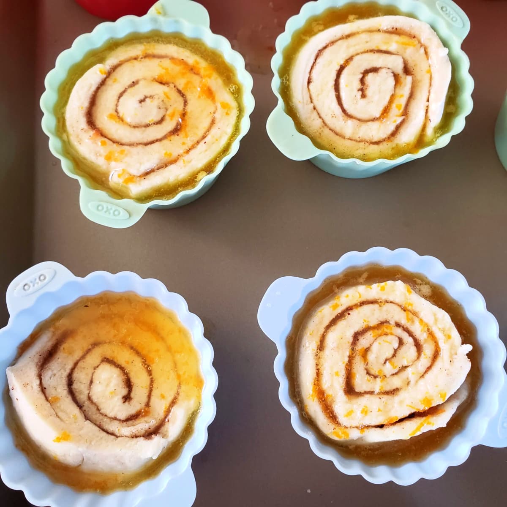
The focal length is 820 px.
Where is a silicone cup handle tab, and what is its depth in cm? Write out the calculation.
Location: (110, 208)
Endpoints: (79, 200), (142, 216)
Size in the image = sqrt((142 - 79)^2 + (216 - 200)^2) = 65 px
Physical size: about 2.0 cm
Distance = focal length * physical size / size in the image = 820 * 2.0 / 65 = 25.2 cm
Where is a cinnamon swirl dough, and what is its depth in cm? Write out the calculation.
Location: (107, 382)
Endpoints: (20, 420), (193, 347)
Size in the image = sqrt((193 - 20)^2 + (420 - 347)^2) = 188 px
Physical size: about 6.1 cm
Distance = focal length * physical size / size in the image = 820 * 6.1 / 188 = 26.6 cm
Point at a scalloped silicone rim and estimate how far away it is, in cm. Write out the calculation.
Location: (484, 391)
Endpoints: (399, 249), (417, 480)
Size in the image = sqrt((417 - 399)^2 + (480 - 249)^2) = 232 px
Physical size: about 7.3 cm
Distance = focal length * physical size / size in the image = 820 * 7.3 / 232 = 25.8 cm
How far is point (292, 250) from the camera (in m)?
0.289
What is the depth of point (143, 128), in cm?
28.1
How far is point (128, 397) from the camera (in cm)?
26.8
